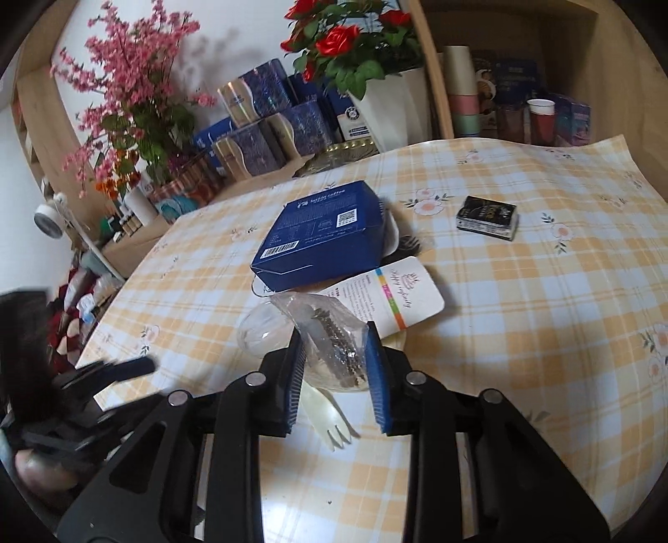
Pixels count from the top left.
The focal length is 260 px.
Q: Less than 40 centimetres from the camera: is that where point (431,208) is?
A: yes
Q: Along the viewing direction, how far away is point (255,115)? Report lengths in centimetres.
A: 65.4 centimetres from the camera.
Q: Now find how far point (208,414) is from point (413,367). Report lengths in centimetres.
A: It's about 15.1 centimetres.
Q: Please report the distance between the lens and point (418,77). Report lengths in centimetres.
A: Maybe 37.4 centimetres.
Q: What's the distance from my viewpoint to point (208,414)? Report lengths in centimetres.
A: The depth is 6.6 centimetres.
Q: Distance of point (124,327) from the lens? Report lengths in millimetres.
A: Depth: 355 millimetres.
